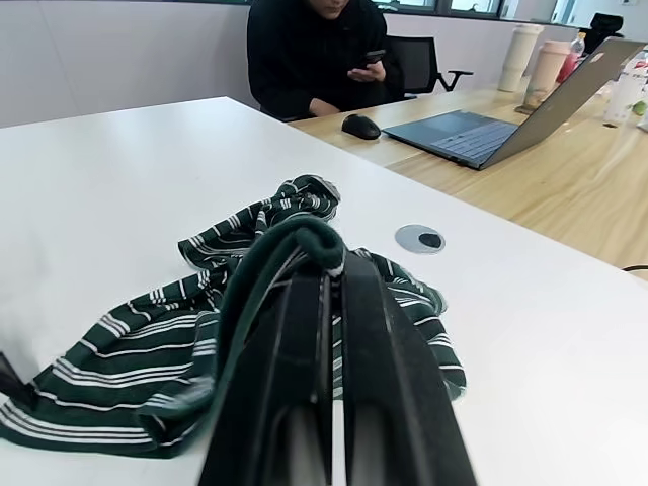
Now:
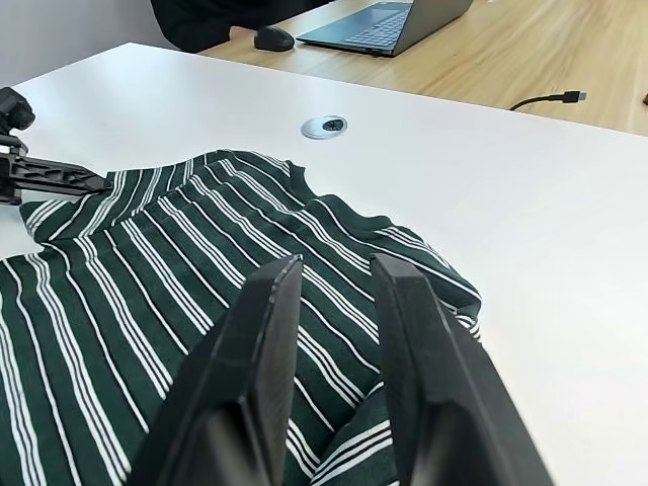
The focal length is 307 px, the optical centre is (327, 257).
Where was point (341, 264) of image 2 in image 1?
hidden
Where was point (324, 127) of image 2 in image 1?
[420, 239]
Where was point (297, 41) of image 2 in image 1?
[382, 132]
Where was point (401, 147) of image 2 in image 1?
[508, 286]
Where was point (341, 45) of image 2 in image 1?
[427, 147]
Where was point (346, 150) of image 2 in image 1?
[448, 274]
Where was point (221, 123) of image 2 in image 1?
hidden
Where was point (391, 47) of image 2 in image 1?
[478, 161]
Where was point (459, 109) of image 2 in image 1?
[562, 252]
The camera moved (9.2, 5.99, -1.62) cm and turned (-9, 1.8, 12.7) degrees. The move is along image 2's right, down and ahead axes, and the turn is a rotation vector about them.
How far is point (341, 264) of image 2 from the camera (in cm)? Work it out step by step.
Match in image 1: hidden, so can't triangulate
Estimated depth: about 23.3 cm
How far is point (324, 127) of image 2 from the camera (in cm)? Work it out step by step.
Match in image 1: (420, 239)
Lens distortion: small
Without the rotation = (420, 239) rotated by (9, -1.8, -12.7) degrees = (400, 171)
Shift in x = 400 - 324 = 76 px
Pixels from centre = 400 - 327 = 73 px
Depth = (focal length * move right - pixels from centre * move ahead) / shift = (307 * 9.2 - 73 * (-1.62)) / 76 = (2824.4 - (-118.26)) / 76 = 2942.66 / 76 = 38.7 cm
